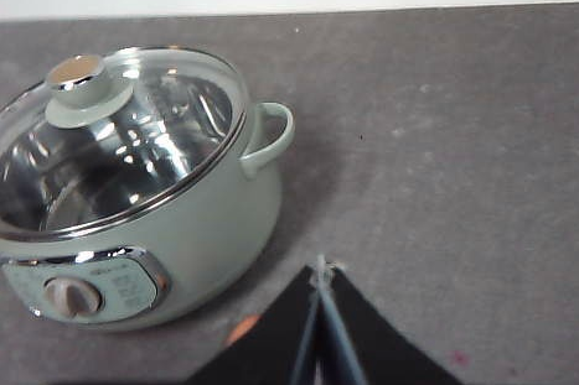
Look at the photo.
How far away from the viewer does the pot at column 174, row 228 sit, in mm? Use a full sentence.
The pot at column 174, row 228 lies at roughly 396 mm from the camera.

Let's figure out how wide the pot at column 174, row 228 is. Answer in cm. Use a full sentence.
The pot at column 174, row 228 is approximately 22.0 cm in width.

